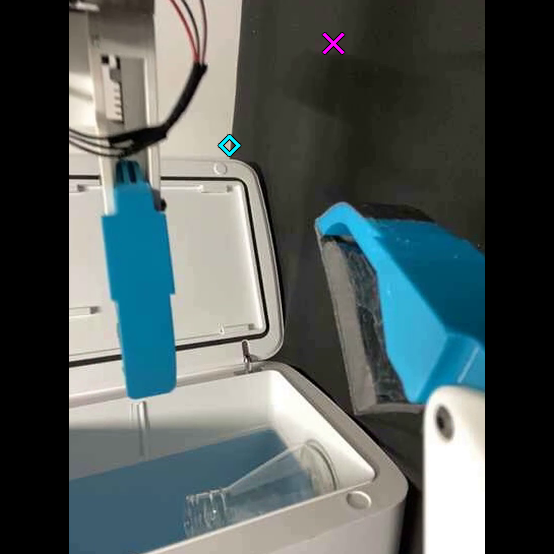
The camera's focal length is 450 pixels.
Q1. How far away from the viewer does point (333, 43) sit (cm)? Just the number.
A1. 43.0

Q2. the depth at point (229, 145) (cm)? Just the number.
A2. 70.0

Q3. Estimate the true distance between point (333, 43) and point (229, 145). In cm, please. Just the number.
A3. 29.8

